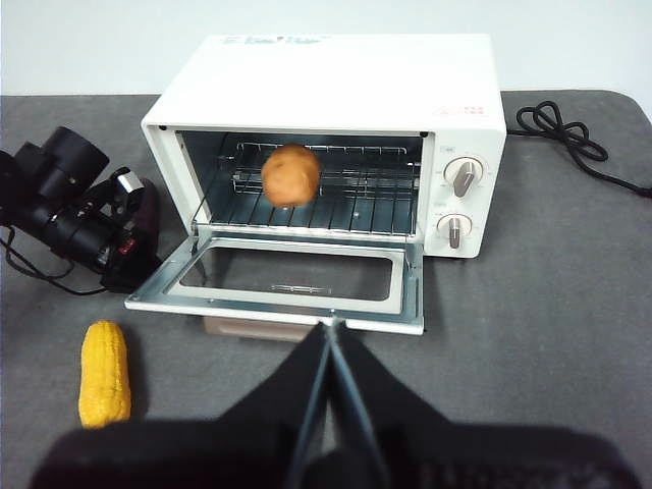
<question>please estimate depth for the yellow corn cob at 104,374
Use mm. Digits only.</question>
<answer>452</answer>
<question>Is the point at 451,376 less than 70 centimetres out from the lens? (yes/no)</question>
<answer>Yes</answer>
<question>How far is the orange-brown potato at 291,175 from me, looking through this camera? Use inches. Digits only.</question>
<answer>19.7</answer>
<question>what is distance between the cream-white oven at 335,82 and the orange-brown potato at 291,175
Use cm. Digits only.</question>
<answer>11.1</answer>
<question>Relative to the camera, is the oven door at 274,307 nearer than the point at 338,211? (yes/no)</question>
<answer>Yes</answer>
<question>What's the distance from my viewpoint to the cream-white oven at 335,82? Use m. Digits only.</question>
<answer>0.497</answer>
